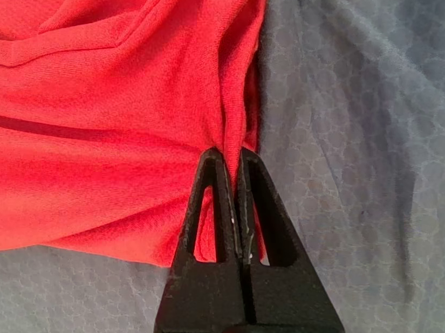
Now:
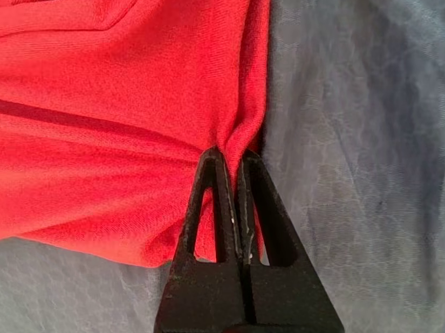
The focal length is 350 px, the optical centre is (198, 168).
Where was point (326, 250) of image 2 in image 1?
[315, 256]
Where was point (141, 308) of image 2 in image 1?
[149, 313]
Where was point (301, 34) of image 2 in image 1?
[291, 66]
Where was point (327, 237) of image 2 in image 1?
[317, 244]
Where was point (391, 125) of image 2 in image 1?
[369, 144]
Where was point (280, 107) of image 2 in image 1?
[273, 128]
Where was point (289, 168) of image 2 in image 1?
[282, 182]
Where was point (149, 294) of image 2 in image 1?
[154, 300]
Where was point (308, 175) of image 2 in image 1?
[299, 188]
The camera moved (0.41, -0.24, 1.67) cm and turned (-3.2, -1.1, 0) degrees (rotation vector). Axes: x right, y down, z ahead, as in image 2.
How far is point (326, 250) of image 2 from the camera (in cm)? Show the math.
In image 1: (315, 256)
Lens distortion: small
Without the rotation = (315, 256) rotated by (3.2, 1.1, 0) degrees = (321, 236)
Shift in y = 236 - 250 = -14 px
Pixels from centre = 236 - 168 = 68 px
Depth = (focal length * move down - pixels from centre * move ahead) / shift = (350 * (-0.24) - 68 * 1.67) / (-14) = (-84 - 113.56) / (-14) = -197.56 / (-14) = 14.1 cm
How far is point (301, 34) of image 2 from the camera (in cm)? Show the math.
In image 1: (291, 66)
Lens distortion: small
Without the rotation = (291, 66) rotated by (3.2, 1.1, 0) degrees = (300, 44)
Shift in y = 44 - 34 = 10 px
Pixels from centre = 44 - 168 = -124 px
Depth = (focal length * move down - pixels from centre * move ahead) / shift = (350 * (-0.24) - (-124) * 1.67) / 10 = (-84 - (-207.08)) / 10 = 123.08 / 10 = 12.3 cm
